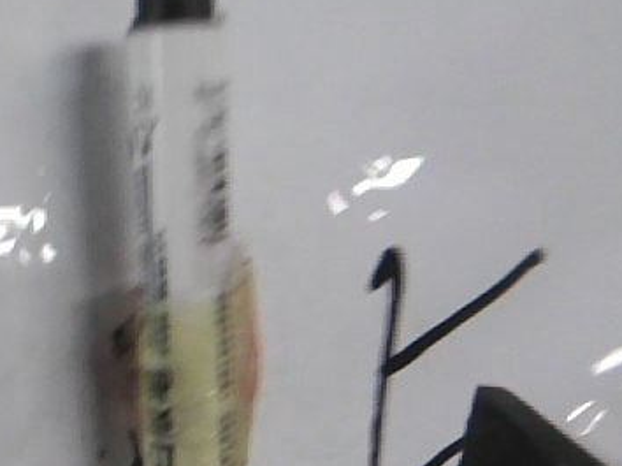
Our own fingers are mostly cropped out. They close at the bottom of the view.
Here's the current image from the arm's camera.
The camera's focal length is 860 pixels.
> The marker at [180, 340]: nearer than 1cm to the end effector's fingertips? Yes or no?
No.
